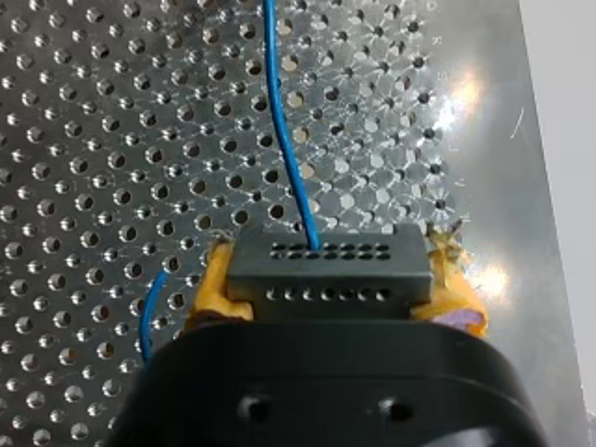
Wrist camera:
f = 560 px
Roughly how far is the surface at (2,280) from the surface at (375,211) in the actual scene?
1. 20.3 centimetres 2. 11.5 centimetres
1
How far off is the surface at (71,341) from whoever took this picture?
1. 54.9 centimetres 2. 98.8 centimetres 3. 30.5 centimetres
3
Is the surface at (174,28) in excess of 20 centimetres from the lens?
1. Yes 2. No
1
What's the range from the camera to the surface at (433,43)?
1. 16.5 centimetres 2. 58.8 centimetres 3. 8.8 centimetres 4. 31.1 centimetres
4
